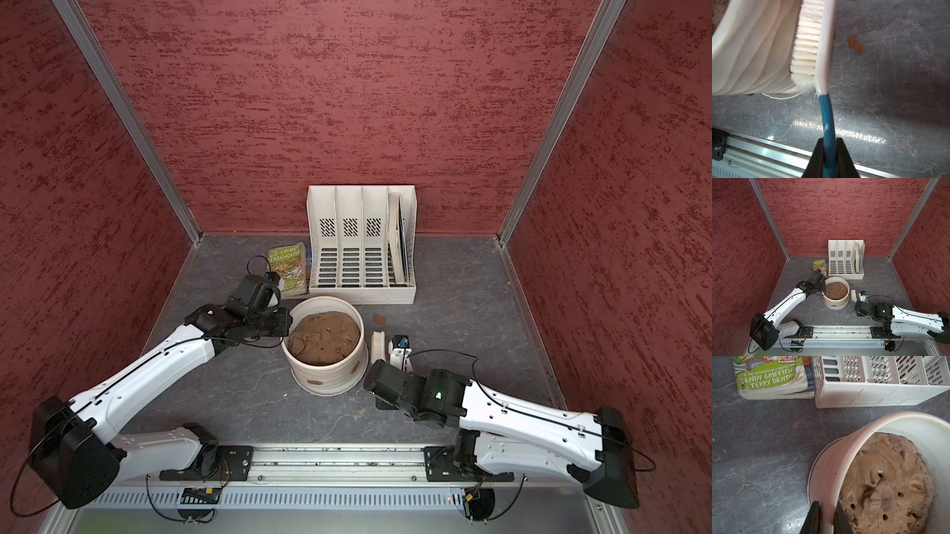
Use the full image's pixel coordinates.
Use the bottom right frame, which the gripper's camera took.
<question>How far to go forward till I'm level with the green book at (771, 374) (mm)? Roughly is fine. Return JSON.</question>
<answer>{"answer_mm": 184}</answer>
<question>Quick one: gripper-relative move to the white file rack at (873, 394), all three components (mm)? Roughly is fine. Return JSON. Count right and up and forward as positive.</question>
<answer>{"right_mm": 106, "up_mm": 73, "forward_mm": 201}</answer>
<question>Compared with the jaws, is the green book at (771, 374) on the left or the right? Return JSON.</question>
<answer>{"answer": "left"}</answer>
